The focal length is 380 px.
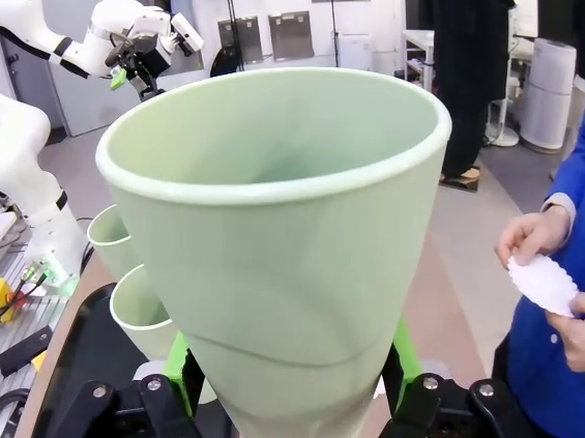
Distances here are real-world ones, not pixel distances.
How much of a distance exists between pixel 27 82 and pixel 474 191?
16.610ft

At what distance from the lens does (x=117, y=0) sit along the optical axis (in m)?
0.601

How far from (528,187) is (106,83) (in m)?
4.123

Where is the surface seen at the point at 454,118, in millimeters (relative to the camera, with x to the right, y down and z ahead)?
(932, -584, 1984)

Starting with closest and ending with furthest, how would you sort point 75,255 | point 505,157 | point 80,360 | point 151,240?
1. point 151,240
2. point 80,360
3. point 75,255
4. point 505,157

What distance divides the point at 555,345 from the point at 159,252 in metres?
0.535

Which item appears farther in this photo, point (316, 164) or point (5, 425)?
point (5, 425)

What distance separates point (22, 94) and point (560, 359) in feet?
18.090

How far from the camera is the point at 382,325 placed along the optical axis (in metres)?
0.084

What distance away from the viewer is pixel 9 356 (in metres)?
0.587

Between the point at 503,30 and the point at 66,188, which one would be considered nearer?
the point at 503,30

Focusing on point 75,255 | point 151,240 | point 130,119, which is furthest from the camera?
point 75,255

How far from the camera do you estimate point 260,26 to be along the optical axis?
3.498 metres

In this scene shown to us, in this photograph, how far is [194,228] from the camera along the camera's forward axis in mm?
57

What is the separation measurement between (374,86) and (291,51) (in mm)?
3973

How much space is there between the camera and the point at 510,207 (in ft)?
6.387

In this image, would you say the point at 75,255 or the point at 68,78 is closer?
the point at 75,255

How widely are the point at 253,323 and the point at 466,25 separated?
1.952 m

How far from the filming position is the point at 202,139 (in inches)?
4.37

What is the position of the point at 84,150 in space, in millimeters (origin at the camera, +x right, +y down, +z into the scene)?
(-2107, -706, 3370)

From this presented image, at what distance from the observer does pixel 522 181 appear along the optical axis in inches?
84.19

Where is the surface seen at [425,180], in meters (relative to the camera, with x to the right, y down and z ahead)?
(0.023, -0.007, 0.063)

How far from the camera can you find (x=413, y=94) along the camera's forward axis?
3.38 inches
